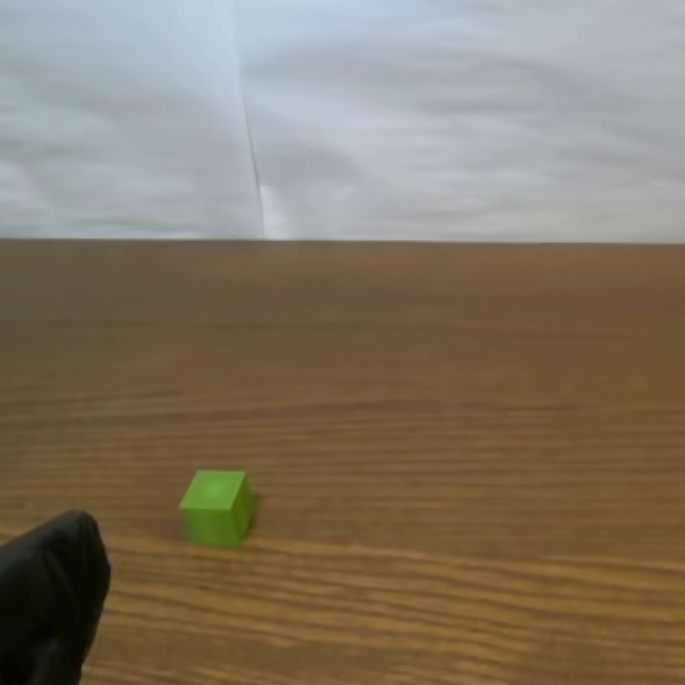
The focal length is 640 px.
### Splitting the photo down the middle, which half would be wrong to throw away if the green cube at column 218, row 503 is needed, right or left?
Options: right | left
left

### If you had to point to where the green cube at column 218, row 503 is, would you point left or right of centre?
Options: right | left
left

